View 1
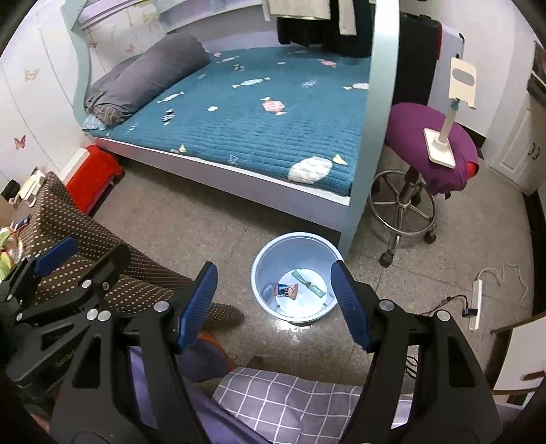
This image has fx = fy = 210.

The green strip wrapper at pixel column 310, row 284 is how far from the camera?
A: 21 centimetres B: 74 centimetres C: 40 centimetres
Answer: B
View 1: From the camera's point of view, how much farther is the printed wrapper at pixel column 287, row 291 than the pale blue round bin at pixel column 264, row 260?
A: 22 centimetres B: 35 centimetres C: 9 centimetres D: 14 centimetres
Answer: D
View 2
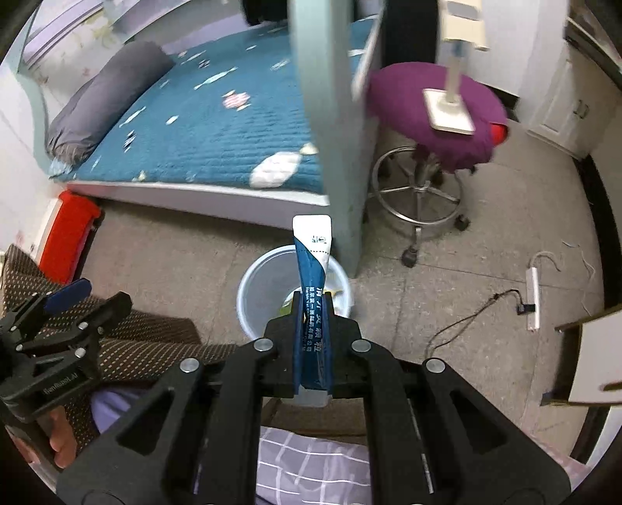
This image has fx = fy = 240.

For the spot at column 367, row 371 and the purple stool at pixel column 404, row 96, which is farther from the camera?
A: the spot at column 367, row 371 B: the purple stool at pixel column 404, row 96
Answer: B
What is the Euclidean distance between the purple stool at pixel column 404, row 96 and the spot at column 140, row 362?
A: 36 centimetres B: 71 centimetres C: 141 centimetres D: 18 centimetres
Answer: B
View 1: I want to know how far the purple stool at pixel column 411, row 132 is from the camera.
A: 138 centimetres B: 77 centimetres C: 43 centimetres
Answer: C
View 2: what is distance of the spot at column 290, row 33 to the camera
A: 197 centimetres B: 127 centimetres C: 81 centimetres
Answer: C
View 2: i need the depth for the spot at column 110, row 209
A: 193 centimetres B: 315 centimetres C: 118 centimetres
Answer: C
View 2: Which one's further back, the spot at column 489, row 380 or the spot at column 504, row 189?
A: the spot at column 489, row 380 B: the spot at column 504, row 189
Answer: B
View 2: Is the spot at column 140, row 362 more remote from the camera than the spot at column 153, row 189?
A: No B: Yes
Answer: A
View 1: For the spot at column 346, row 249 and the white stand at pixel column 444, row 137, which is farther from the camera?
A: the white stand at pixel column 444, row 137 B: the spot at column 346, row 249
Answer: B
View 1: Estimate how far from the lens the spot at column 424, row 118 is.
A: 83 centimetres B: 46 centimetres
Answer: B
